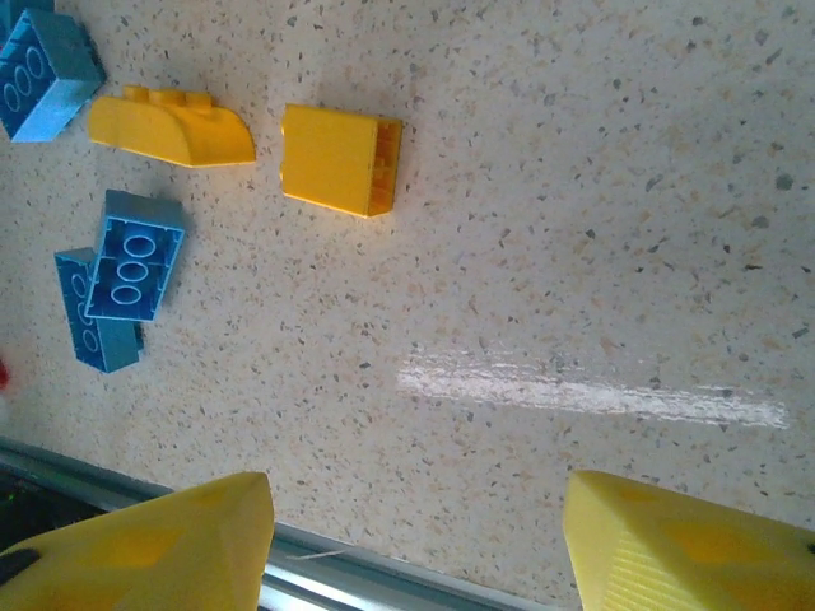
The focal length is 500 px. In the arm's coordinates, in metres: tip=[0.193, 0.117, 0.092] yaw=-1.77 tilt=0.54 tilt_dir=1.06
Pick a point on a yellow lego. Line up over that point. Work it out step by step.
Yellow lego: at (340, 155)
Where the gripper would land: (545, 348)
Gap right in the picture ≈ -0.066 m
Gap up in the picture ≈ 0.061 m
Picture right, in the arm's axes = (cos(yaw), sin(yaw)) = (cos(-1.77), sin(-1.77)) = (-0.198, -0.980)
Picture up, in the arm's axes = (-sin(yaw), cos(yaw)) = (0.980, -0.198)
Move = gap right · picture right + gap up · picture up = -0.066 · (-0.198, -0.980) + 0.061 · (0.980, -0.198) = (0.073, 0.053) m
New position = tip + move = (0.193, 0.117) + (0.073, 0.053) = (0.266, 0.170) m
Length of the move = √(0.073² + 0.053²) = 0.090 m
Already lined up (within 0.02 m)? 0.090 ≥ 0.02, so no
